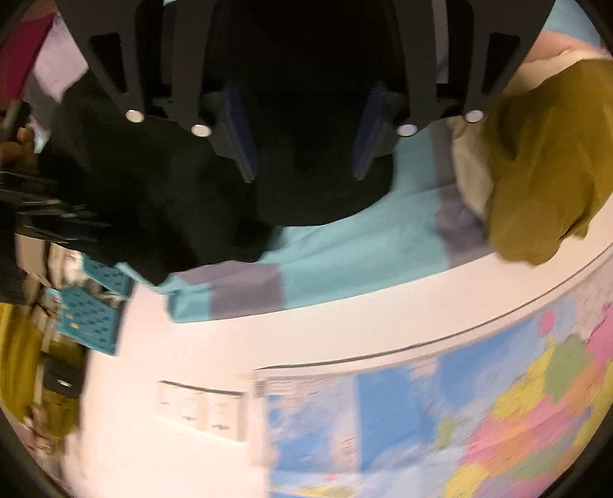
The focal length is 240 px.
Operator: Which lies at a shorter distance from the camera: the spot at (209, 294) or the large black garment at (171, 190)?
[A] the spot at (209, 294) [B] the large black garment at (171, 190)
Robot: [B] the large black garment at (171, 190)
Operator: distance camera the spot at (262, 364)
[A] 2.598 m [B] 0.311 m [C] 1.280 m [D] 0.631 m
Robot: [B] 0.311 m
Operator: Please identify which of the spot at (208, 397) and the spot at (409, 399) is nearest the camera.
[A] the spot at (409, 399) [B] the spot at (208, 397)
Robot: [A] the spot at (409, 399)
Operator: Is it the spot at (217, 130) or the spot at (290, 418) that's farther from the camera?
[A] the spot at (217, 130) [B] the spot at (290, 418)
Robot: [B] the spot at (290, 418)
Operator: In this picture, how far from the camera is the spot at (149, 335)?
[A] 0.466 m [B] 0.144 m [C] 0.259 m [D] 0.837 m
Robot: [A] 0.466 m
